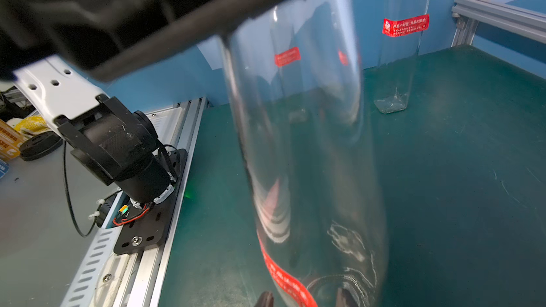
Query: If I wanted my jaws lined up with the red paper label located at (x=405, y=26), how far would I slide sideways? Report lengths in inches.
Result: 6.2 in right.
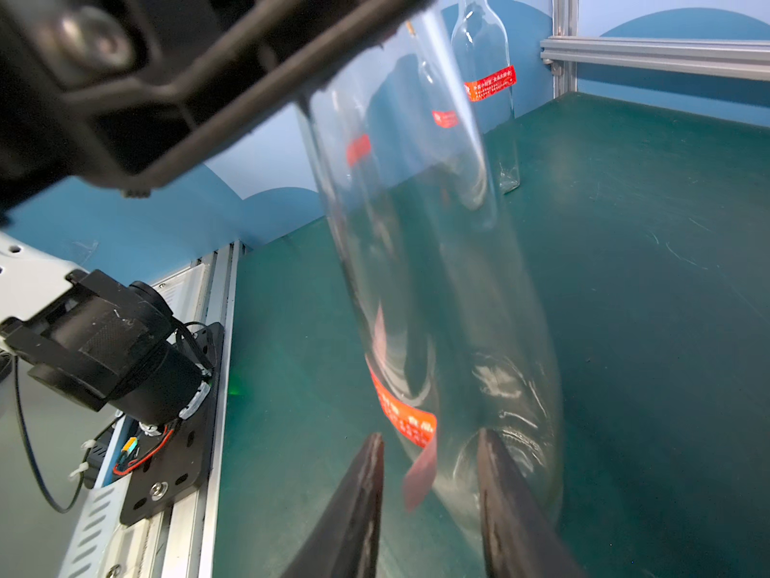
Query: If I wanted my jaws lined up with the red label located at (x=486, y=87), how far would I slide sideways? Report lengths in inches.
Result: 2.8 in right.
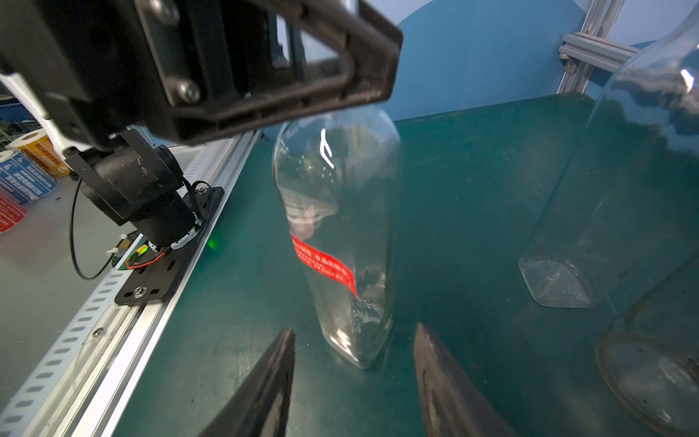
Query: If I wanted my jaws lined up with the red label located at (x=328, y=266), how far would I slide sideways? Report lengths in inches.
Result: 0.5 in left.
